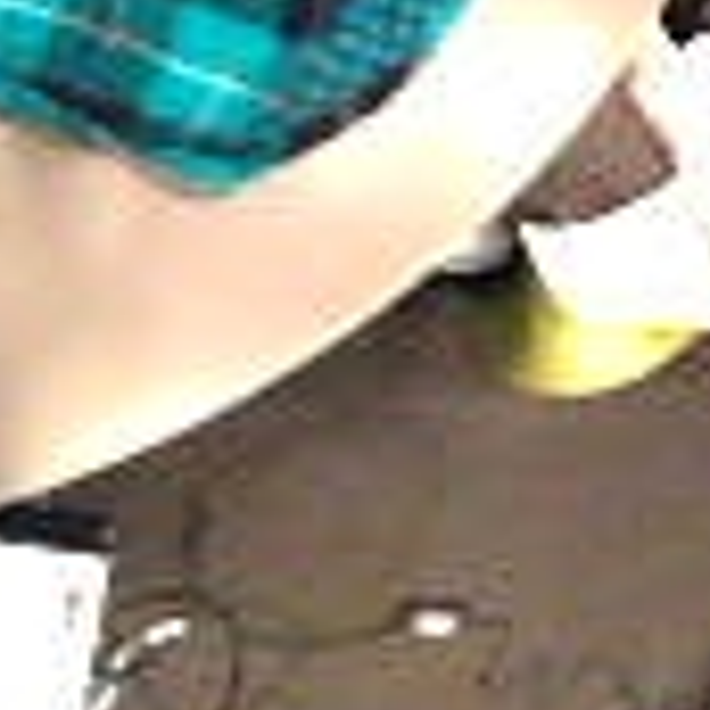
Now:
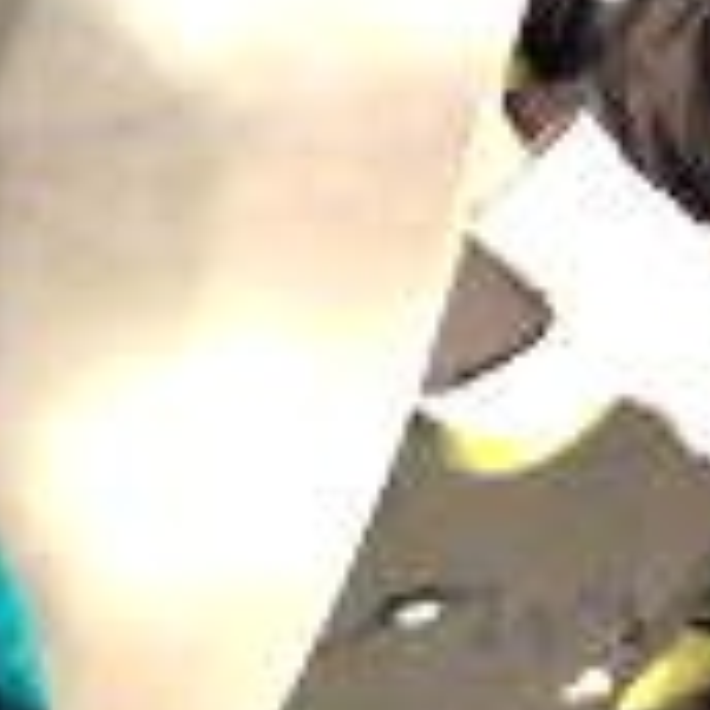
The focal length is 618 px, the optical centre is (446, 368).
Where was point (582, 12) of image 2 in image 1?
[701, 0]
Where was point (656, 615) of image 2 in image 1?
[653, 706]
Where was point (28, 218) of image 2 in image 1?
out of view
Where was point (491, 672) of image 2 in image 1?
out of view
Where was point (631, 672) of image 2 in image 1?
out of view
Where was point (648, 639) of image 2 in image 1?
out of view
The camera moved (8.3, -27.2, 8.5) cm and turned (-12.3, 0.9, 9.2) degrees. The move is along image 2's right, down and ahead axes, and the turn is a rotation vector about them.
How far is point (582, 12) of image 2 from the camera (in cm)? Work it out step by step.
In image 1: (701, 0)
Lens distortion: too large to triangulate
Depth: about 36.6 cm
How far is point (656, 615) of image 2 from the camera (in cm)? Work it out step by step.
In image 1: (653, 706)
Lens distortion: too large to triangulate
Depth: about 209.4 cm
